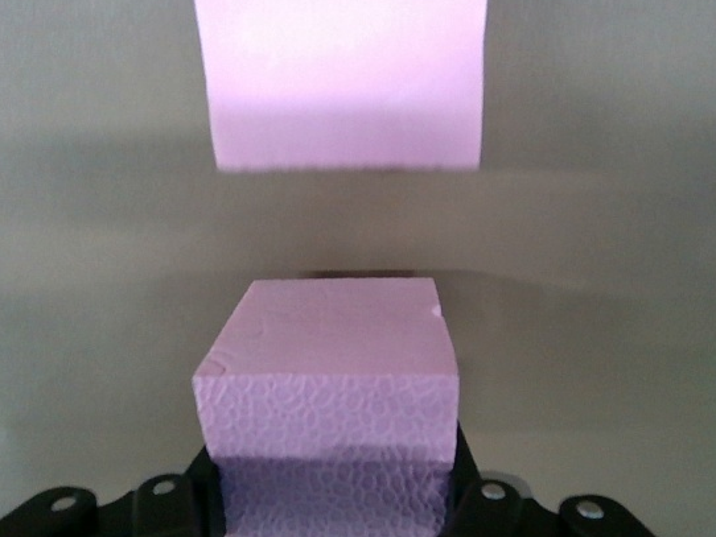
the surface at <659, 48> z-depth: 0.145 meters
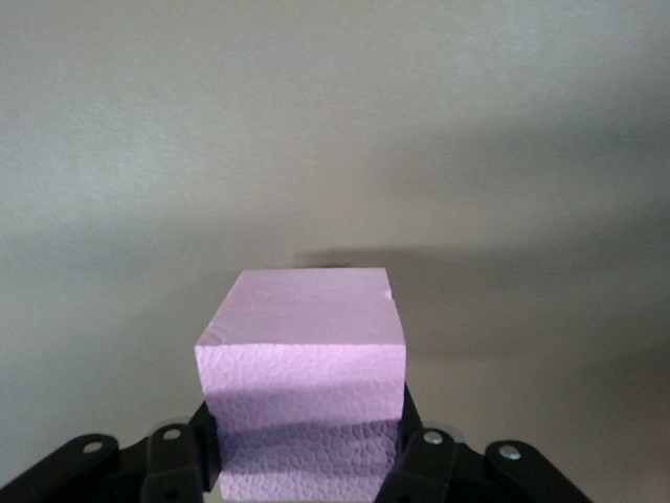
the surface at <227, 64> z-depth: 0.189 meters
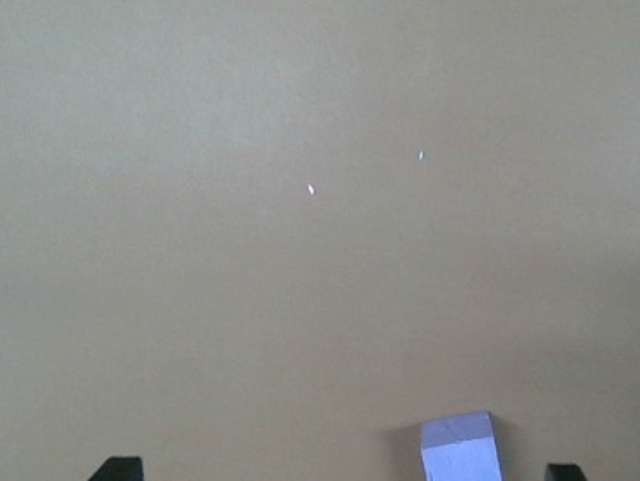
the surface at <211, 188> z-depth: 0.614 meters
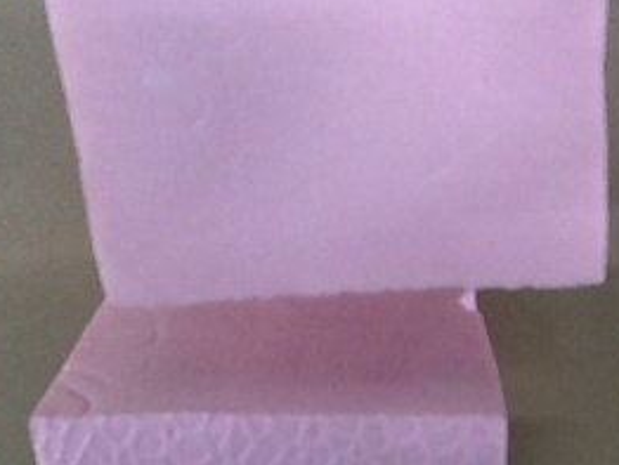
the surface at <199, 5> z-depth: 0.092 meters
